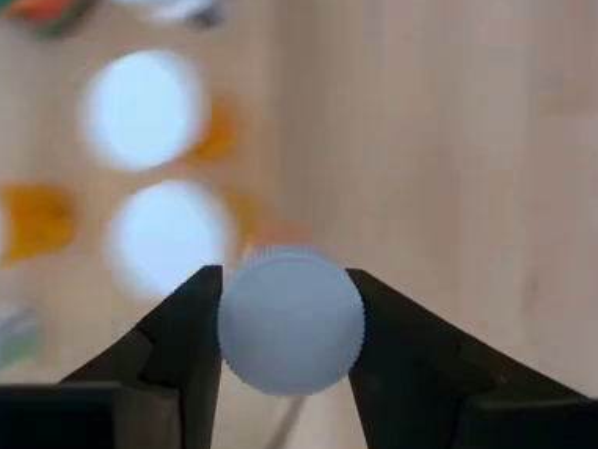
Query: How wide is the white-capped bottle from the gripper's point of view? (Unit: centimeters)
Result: 2.7cm.
